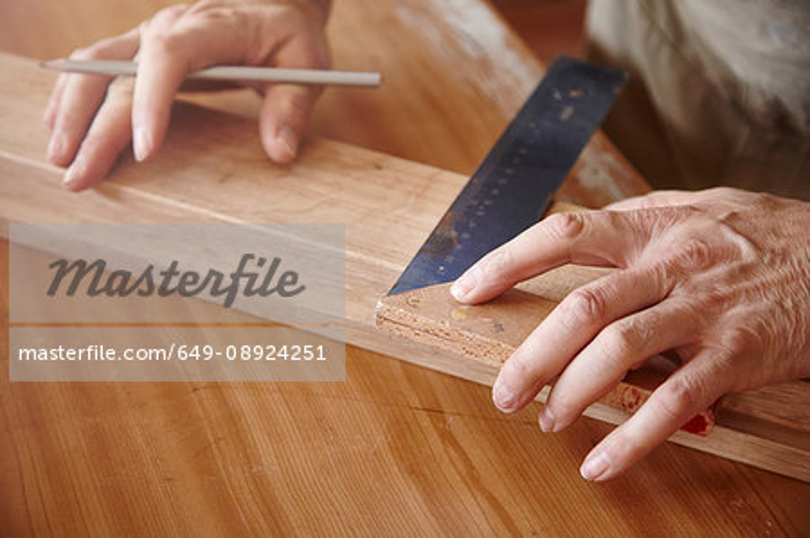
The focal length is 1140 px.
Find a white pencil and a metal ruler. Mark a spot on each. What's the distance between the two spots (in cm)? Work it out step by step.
White pencil: pixel (231, 72), depth ≈ 55.1 cm
Metal ruler: pixel (517, 171), depth ≈ 52.5 cm
Difference in the image plane ≈ 14.5 cm
Depth difference = 55.1 − 52.5 = 2.6 cm
Total distance = √(difference in the image plane² + depth difference²) = √(14.5² + 2.6²) = 14.7 cm
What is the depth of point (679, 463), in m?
0.455
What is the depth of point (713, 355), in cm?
42.7
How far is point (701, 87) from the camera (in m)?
0.625
